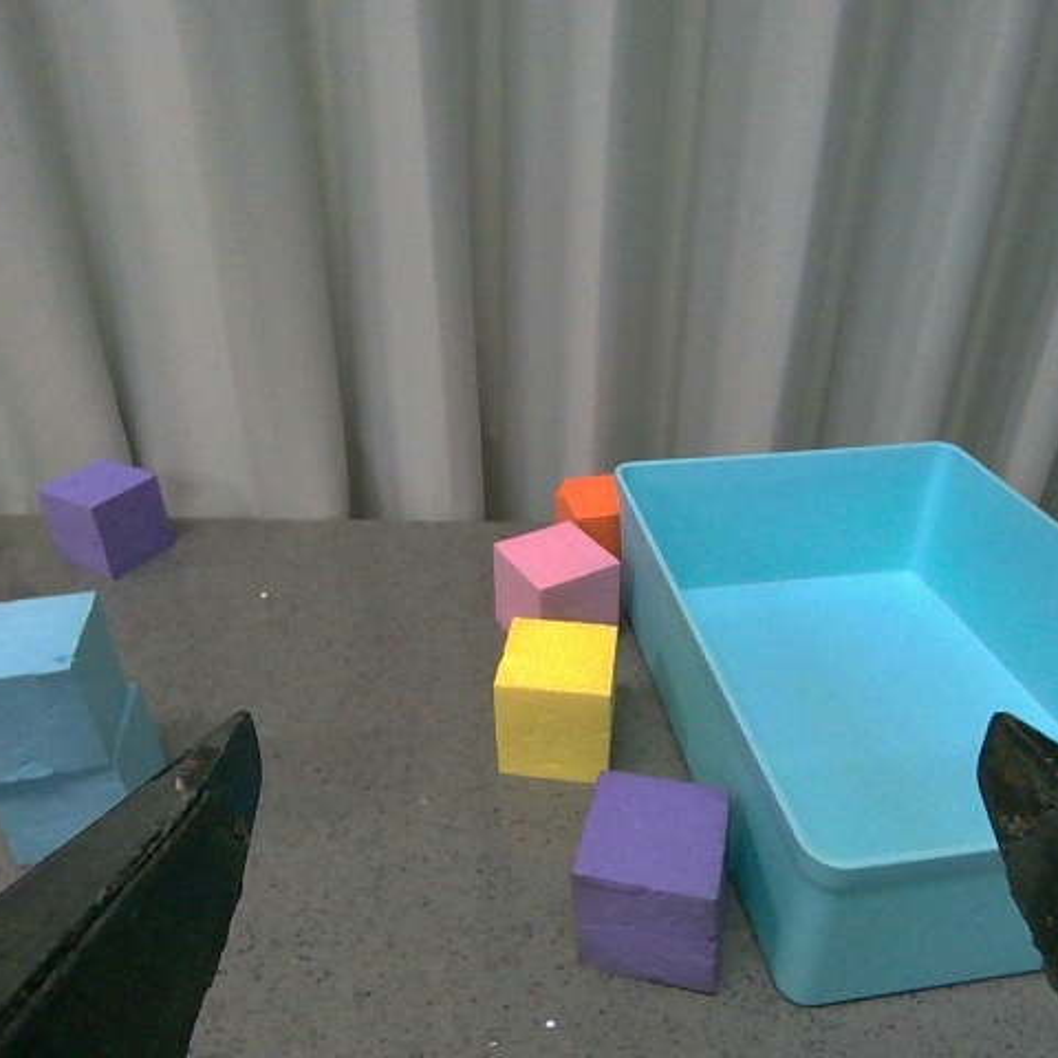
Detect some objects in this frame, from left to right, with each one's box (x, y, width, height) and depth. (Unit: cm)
1. purple cube: [40, 461, 134, 119]; 63.4 cm
2. yellow cube: [494, 617, 123, 165]; 43.8 cm
3. pink cube: [494, 522, 128, 108]; 53.2 cm
4. orange cube: [555, 474, 67, 86]; 61.4 cm
5. purple cube: [573, 771, 157, 221]; 34.5 cm

